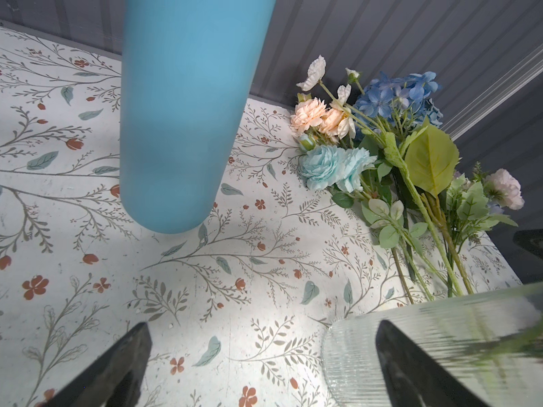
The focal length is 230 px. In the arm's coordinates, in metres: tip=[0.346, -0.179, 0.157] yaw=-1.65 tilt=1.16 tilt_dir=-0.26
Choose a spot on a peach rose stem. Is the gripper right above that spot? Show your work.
Peach rose stem: pixel (394, 253)
Where the gripper would land: (197, 367)
Gap right in the image: about 0.296 m
Gap up in the image: about 0.153 m
Image right, in the arm's axes = (cos(yaw), sin(yaw)) = (cos(-1.65), sin(-1.65)) = (-0.079, -0.997)
Image up, in the arm's axes = (-sin(yaw), cos(yaw)) = (0.997, -0.079)
Move = gap right * image right + gap up * image up = 0.296 * (-0.079, -0.997) + 0.153 * (0.997, -0.079) = (0.129, -0.307) m
Goal = tip + move = (0.346, -0.179) + (0.129, -0.307) = (0.475, -0.486) m
Length of the move = sqrt(0.129^2 + (-0.307)^2) = 0.333 m
Lined up (within 0.02 m)? 0.333 >= 0.02, so no
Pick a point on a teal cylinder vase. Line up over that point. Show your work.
Teal cylinder vase: pixel (192, 43)
Where the gripper would land: (197, 367)
Gap right in the image: about -0.055 m
Gap up in the image: about 0.109 m
Image right, in the arm's axes = (cos(yaw), sin(yaw)) = (cos(-1.65), sin(-1.65)) = (-0.079, -0.997)
Image up, in the arm's axes = (-sin(yaw), cos(yaw)) = (0.997, -0.079)
Move = gap right * image right + gap up * image up = -0.055 * (-0.079, -0.997) + 0.109 * (0.997, -0.079) = (0.113, 0.046) m
Goal = tip + move = (0.346, -0.179) + (0.113, 0.046) = (0.459, -0.133) m
Length of the move = sqrt(0.113^2 + 0.046^2) = 0.122 m
Lined up before the move (within 0.02 m)? 0.122 >= 0.02, so no
